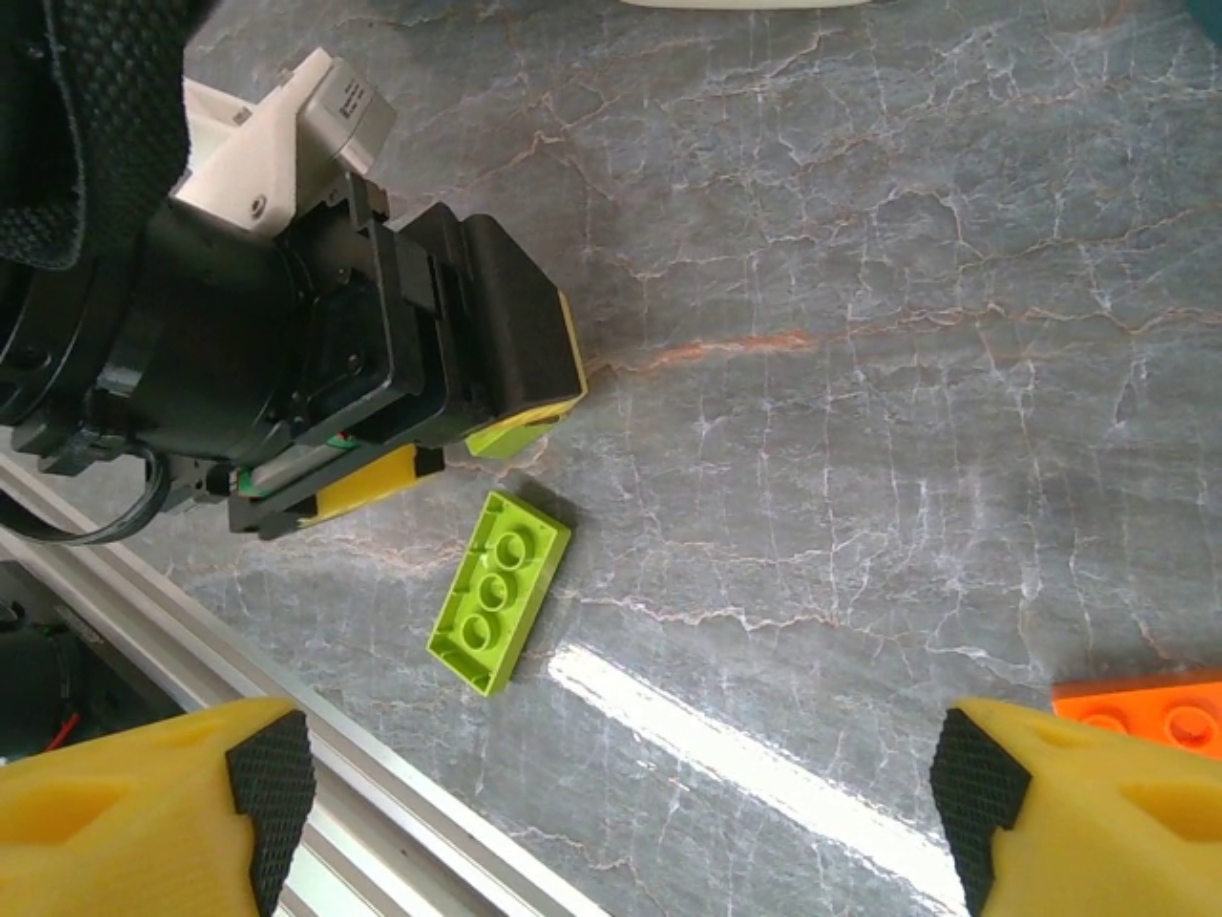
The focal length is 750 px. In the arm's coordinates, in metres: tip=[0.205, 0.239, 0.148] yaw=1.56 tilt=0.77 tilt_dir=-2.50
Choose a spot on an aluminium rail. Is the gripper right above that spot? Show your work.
Aluminium rail: pixel (191, 631)
Going straight down, the gripper lands at: (865, 632)
Offset right in the image ≈ -0.316 m
Offset up in the image ≈ -0.015 m
Image right, in the arm's axes = (cos(yaw), sin(yaw)) = (cos(1.56), sin(1.56)) = (0.011, 1.000)
Image up, in the arm's axes = (-sin(yaw), cos(yaw)) = (-1.000, 0.011)
Move = offset right × image right + offset up × image up = -0.316 × (0.011, 1.000) + (-0.015) × (-1.000, 0.011) = (0.012, -0.316) m
Target = tip + move = (0.205, 0.239) + (0.012, -0.316) = (0.217, -0.077) m
Length of the move = √(0.012² + (-0.316)²) = 0.316 m
Lined up (within 0.02 m)? 0.316 ≥ 0.02, so no
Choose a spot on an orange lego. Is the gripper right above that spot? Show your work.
Orange lego: pixel (1156, 707)
Going straight down, the gripper lands at: (865, 632)
Offset right in the image ≈ 0.064 m
Offset up in the image ≈ -0.010 m
Image right, in the arm's axes = (cos(yaw), sin(yaw)) = (cos(1.56), sin(1.56)) = (0.011, 1.000)
Image up, in the arm's axes = (-sin(yaw), cos(yaw)) = (-1.000, 0.011)
Move = offset right × image right + offset up × image up = 0.064 × (0.011, 1.000) + (-0.010) × (-1.000, 0.011) = (0.011, 0.064) m
Target = tip + move = (0.205, 0.239) + (0.011, 0.064) = (0.216, 0.303) m
Length of the move = √(0.011² + 0.064²) = 0.065 m
Lined up (within 0.02 m)? 0.065 ≥ 0.02, so no
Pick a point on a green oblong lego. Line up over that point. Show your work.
Green oblong lego: pixel (501, 587)
Going straight down, the gripper lands at: (865, 632)
Offset right in the image ≈ -0.121 m
Offset up in the image ≈ 0.011 m
Image right, in the arm's axes = (cos(yaw), sin(yaw)) = (cos(1.56), sin(1.56)) = (0.011, 1.000)
Image up, in the arm's axes = (-sin(yaw), cos(yaw)) = (-1.000, 0.011)
Move = offset right × image right + offset up × image up = -0.121 × (0.011, 1.000) + 0.011 × (-1.000, 0.011) = (-0.012, -0.121) m
Target = tip + move = (0.205, 0.239) + (-0.012, -0.121) = (0.193, 0.118) m
Length of the move = √((-0.012)² + (-0.121)²) = 0.122 m
Lined up to begin with (within 0.02 m)? 0.122 ≥ 0.02, so no
